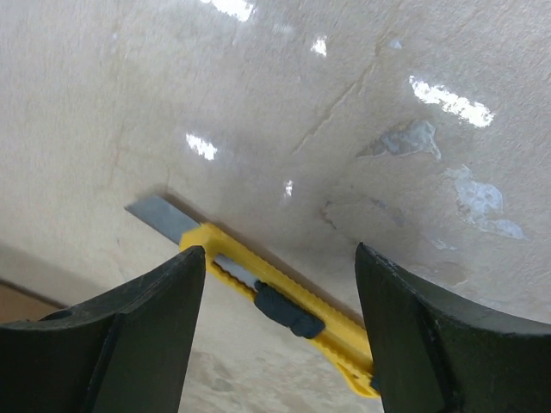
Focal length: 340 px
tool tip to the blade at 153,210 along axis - 2.5 centimetres
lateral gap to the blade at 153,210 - Left: 6.2 centimetres
